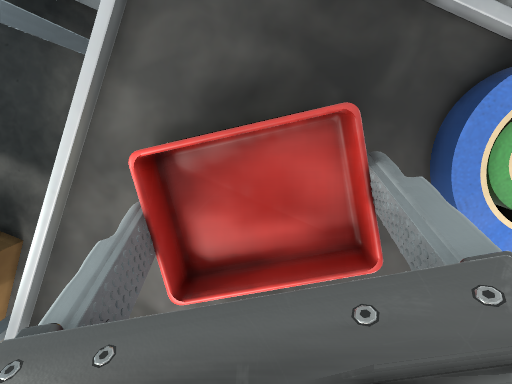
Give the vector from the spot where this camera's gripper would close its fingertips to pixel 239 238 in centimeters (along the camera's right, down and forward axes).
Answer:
(-0.9, 2.3, 1.4)

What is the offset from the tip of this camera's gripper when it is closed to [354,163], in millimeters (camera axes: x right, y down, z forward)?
(44, -15, -10)

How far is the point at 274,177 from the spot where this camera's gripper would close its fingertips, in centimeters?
1.4

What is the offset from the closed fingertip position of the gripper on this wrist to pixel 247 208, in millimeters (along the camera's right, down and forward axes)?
(-5, 7, 10)

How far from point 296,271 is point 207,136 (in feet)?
0.248

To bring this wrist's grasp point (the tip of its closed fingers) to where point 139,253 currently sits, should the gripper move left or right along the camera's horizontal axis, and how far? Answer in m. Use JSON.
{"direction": "left", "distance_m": 0.049}

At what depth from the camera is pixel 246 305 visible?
64mm

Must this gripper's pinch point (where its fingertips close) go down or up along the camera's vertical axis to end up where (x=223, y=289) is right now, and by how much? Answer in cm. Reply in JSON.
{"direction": "down", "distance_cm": 4.5}

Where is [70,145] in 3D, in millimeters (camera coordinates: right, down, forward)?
(-117, -29, 199)

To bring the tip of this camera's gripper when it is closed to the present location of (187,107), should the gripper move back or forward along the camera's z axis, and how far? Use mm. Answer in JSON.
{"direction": "forward", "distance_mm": 46}

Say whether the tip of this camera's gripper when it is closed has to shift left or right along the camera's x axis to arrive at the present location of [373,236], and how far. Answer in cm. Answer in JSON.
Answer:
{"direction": "right", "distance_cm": 5.0}

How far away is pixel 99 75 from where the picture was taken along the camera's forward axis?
7.72 inches

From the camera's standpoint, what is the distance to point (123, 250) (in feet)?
0.396

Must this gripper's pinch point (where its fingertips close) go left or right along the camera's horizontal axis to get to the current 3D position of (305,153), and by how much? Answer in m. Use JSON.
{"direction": "right", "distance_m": 0.024}

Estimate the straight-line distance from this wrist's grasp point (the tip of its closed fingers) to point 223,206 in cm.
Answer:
2.1

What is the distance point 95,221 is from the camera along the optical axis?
0.219m

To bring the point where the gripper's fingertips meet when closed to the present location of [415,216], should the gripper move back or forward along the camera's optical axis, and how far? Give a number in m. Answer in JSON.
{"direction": "back", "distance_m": 0.056}

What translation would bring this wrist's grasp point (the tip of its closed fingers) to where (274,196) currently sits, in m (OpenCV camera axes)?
(0.009, 0.001, 0.008)

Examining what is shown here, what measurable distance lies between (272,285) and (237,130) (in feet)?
0.233

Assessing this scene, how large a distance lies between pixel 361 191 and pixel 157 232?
0.309ft
